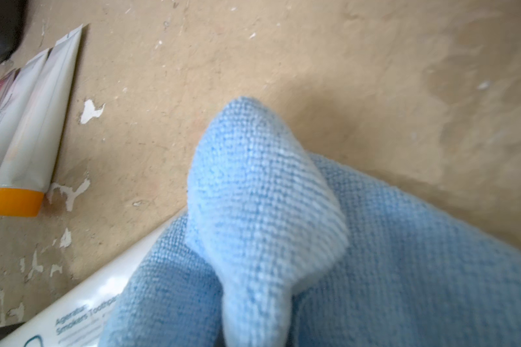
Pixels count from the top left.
Question: What is the true length of the tube seen at [25, 173], not its size in pixels (m)? Just the number.
Answer: 0.142

Question: What's the range from the camera to the cap seen at [14, 202] (m)? Just the number.
Answer: 0.168

